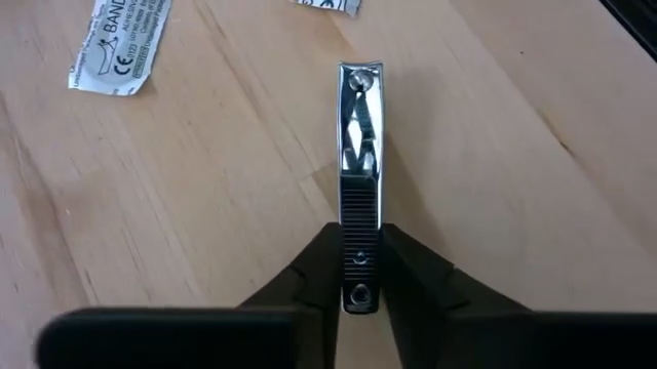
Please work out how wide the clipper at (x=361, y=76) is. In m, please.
0.012m

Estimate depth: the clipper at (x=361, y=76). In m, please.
0.098m

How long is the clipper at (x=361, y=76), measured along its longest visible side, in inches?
2.8in

